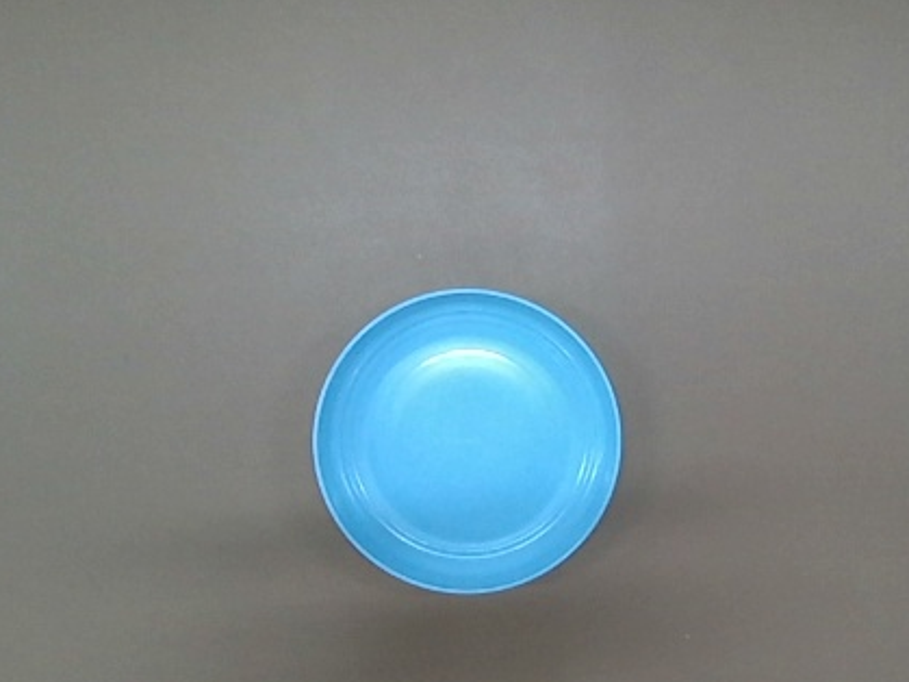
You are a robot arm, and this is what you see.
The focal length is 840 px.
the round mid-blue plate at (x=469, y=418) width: 20 centimeters
